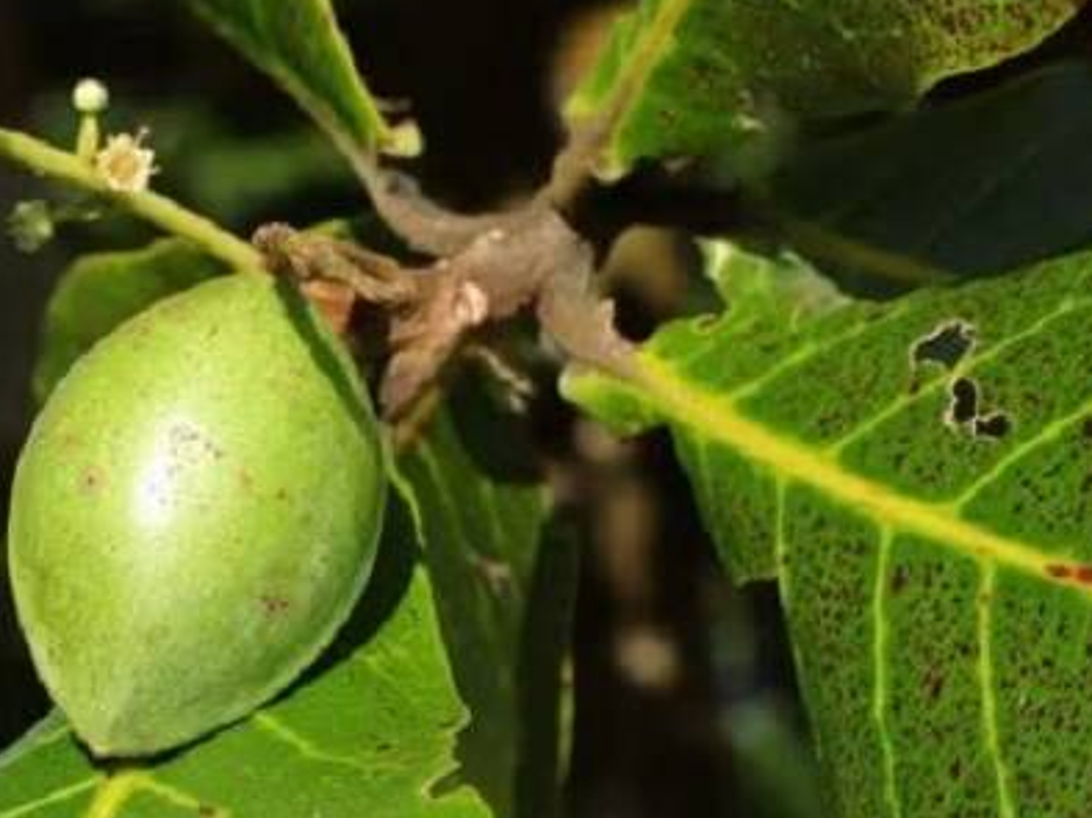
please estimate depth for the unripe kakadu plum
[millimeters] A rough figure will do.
400 mm.
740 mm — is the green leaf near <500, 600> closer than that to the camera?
Yes.
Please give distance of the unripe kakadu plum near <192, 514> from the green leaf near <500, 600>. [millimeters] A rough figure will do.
76 mm.
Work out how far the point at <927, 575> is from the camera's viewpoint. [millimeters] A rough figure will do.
407 mm.
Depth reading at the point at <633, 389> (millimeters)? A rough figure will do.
434 mm.
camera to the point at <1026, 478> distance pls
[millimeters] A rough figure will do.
403 mm.
